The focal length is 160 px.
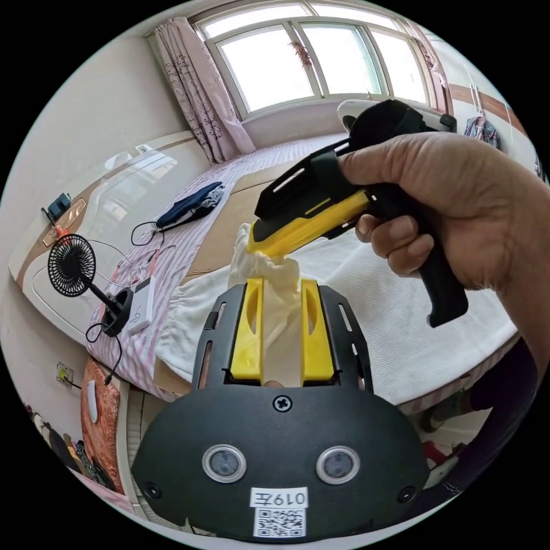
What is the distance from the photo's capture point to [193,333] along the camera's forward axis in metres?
0.35

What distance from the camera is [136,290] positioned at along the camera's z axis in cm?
56.9

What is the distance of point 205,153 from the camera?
1.95 m

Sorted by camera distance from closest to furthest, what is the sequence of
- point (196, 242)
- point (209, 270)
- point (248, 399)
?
point (248, 399), point (209, 270), point (196, 242)

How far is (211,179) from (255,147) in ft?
3.93

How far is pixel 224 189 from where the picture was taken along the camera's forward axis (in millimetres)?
1123

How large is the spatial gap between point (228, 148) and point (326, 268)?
2794 mm

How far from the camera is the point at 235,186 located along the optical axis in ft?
3.36

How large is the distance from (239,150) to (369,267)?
2.83 m

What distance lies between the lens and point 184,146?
1533mm

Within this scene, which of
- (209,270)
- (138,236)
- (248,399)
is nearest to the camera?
(248,399)

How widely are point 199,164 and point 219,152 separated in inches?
18.08

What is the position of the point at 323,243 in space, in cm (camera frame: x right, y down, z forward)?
(12.0, -9.2, 39.8)

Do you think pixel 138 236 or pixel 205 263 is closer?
pixel 205 263

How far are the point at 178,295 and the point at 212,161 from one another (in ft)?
8.78

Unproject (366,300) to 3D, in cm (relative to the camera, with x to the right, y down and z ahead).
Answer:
(17.6, 4.1, 28.7)

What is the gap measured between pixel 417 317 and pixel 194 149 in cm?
288.8

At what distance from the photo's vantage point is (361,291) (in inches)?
11.82

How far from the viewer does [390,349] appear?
22.1 cm

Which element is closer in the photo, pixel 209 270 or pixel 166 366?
pixel 166 366

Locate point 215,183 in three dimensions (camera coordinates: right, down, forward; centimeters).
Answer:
(-44.2, -70.0, 100.0)

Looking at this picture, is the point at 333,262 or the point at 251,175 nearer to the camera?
the point at 333,262

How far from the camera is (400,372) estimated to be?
192 millimetres
